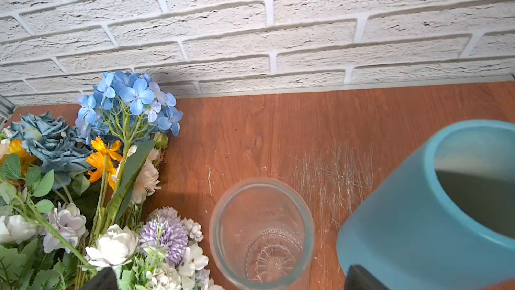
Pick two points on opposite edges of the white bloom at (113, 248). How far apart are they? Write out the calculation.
True size ~ 4.3 cm
Edge pixels: (102, 235), (126, 263)
Apparent size = sqrt((126 - 102)**2 + (263 - 235)**2) = 37 px
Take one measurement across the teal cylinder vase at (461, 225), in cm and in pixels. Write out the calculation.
True size ~ 9.0 cm
Edge pixels: (435, 134), (479, 288)
Apparent size = sqrt((479 - 435)**2 + (288 - 134)**2) = 160 px
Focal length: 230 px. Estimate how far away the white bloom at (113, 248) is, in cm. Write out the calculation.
Depth = focal length * true size / apparent size = 230 * 4.3 / 37 = 26.7 cm
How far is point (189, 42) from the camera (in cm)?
44.1
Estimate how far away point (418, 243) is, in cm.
14.2
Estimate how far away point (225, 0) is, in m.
0.37
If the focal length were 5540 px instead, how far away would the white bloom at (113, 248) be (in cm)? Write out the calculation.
Depth = focal length * true size / apparent size = 5540 * 4.3 / 37 = 643.8 cm
